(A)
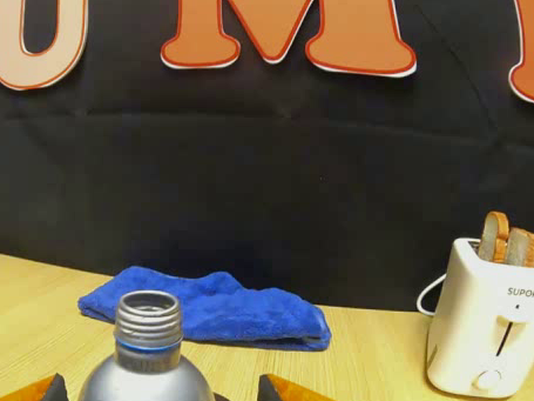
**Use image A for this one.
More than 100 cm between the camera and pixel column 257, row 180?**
no

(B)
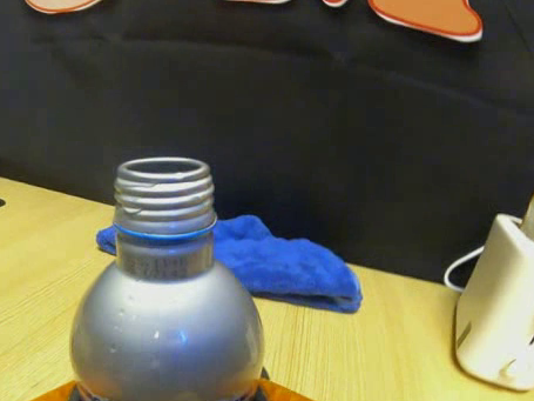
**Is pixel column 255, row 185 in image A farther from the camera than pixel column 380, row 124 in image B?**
yes

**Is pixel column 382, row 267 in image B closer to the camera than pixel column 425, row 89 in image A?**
no

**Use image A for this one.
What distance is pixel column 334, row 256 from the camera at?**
56.5 cm

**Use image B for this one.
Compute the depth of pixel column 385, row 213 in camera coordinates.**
53.0 cm

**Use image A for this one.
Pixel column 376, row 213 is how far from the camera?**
53.6 cm

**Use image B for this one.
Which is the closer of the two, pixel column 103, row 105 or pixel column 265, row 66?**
pixel column 265, row 66

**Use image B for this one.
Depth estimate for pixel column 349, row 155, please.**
51.1 cm

